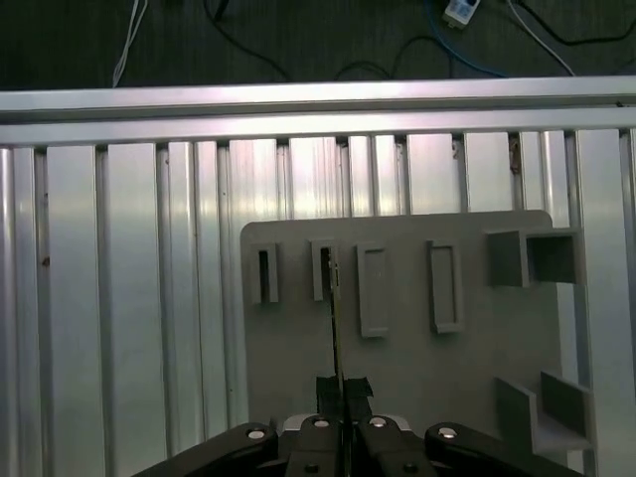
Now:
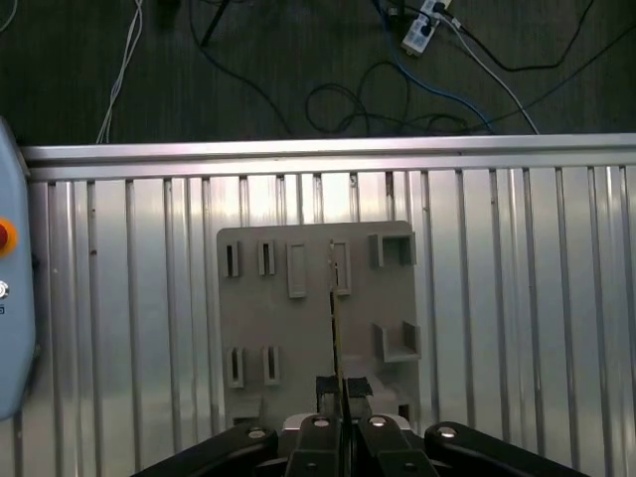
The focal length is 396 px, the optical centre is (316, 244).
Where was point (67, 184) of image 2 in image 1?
[3, 152]
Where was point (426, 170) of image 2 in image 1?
[573, 130]
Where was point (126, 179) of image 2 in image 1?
[97, 145]
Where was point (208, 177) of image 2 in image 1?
[226, 141]
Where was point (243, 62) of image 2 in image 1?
[262, 37]
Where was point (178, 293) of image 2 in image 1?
[179, 327]
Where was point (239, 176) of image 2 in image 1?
[277, 139]
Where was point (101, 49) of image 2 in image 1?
[103, 24]
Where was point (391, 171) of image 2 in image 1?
[516, 131]
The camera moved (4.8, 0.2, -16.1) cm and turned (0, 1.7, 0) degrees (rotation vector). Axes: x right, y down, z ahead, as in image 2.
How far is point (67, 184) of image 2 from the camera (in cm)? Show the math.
Same point in image 1: (3, 152)
Lens distortion: small
Corrected for the turn = (3, 152) rotated by (0, -1.7, 0) degrees = (-17, 150)
Shift in x = -17 − 67 = -84 px
Pixels from centre = -17 − 316 = -333 px
Depth = (focal length × move right − pixels from centre × move ahead) ÷ shift = (396 × 4.8 − (-333) × (-16.1)) ÷ (-84) = (1900.8 − 5361.3) ÷ (-84) = -3460.5 ÷ (-84) = 41.2 cm
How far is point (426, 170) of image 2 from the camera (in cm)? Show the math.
Same point in image 1: (573, 130)
Lens distortion: small
Corrected for the turn = (573, 130) rotated by (0, -1.7, 0) degrees = (557, 132)
Shift in x = 557 − 426 = 131 px
Pixels from centre = 557 − 316 = 241 px
Depth = (focal length × move right − pixels from centre × move ahead) ÷ shift = (396 × 4.8 − 241 × (-16.1)) ÷ 131 = (1900.8 − (-3880.1)) ÷ 131 = 5780.9 ÷ 131 = 44.1 cm
